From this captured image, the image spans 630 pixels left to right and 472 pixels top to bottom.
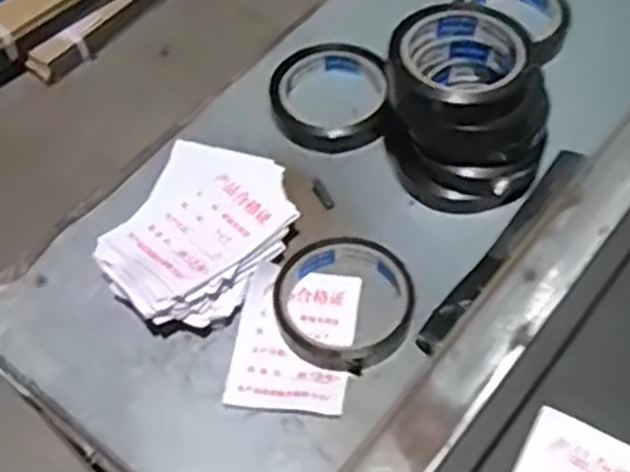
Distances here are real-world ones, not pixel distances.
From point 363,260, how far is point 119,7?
1.49 metres

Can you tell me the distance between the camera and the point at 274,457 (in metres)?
0.52

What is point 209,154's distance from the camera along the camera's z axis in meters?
0.63

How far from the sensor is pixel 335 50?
691 millimetres

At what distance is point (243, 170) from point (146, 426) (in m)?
0.20

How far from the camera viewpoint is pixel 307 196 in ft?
2.05

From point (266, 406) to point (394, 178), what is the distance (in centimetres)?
20.2

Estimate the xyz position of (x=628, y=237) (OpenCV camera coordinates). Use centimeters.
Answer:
(19.6, 0.1, 52.0)

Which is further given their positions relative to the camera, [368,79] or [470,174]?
[368,79]

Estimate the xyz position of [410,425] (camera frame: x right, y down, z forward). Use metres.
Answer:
(0.051, 0.100, 0.443)

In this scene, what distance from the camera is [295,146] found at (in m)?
0.65

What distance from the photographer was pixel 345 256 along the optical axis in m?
0.60

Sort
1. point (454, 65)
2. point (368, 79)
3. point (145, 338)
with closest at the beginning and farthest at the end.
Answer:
point (145, 338) → point (454, 65) → point (368, 79)

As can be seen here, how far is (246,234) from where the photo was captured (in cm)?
58.0

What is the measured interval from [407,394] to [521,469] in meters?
0.07

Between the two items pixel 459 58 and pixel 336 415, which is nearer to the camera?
pixel 336 415

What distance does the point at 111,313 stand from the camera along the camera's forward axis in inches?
22.80

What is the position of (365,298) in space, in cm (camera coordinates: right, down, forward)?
(3.4, 4.3, 57.8)

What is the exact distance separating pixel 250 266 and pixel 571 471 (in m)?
0.25

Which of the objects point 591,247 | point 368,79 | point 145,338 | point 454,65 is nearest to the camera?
point 591,247

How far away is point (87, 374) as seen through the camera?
22.09 inches

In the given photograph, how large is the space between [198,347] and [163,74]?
4.951 ft
